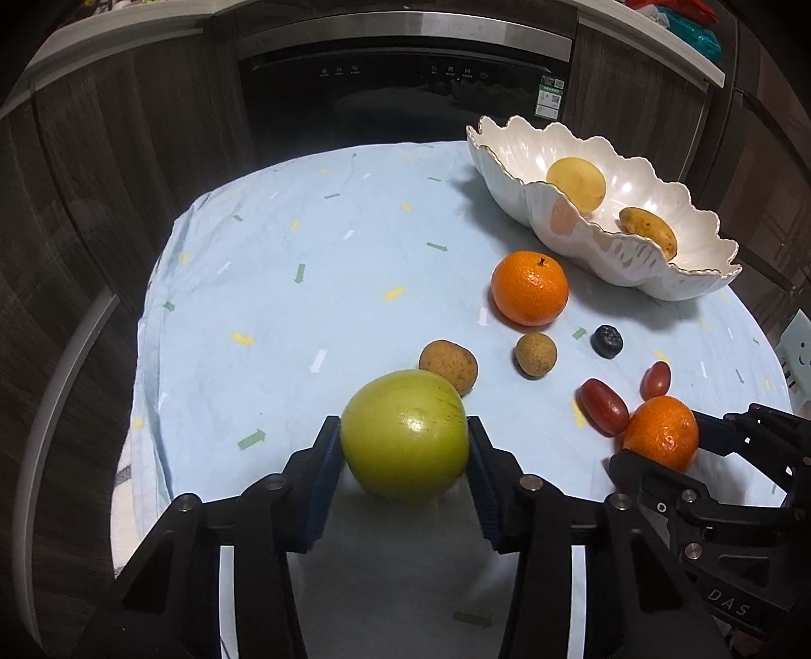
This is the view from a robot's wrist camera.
Considering only the built-in oven at [370, 76] and the green apple at [404, 429], is the built-in oven at [370, 76] in the foreground or the background?
A) the background
B) the foreground
Answer: A
Would an on-camera flash light the green apple at [404, 429] more strongly than the built-in oven at [370, 76]?
A) yes
B) no
Answer: A
